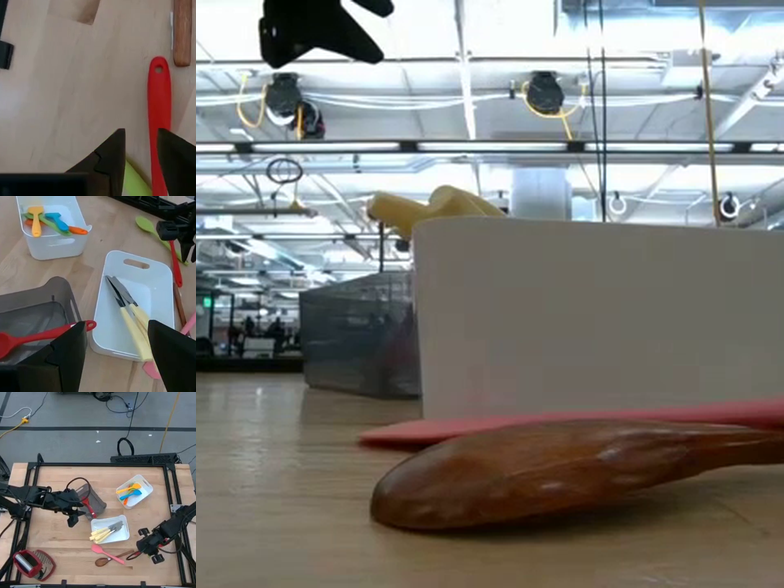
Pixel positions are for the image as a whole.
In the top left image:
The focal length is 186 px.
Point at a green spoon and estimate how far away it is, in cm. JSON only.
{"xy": [135, 178], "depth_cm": 14.5}
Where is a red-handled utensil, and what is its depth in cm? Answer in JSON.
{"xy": [159, 108], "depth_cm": 13.8}
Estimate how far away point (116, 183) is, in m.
0.069
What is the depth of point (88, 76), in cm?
15.9
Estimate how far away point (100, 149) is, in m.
0.076
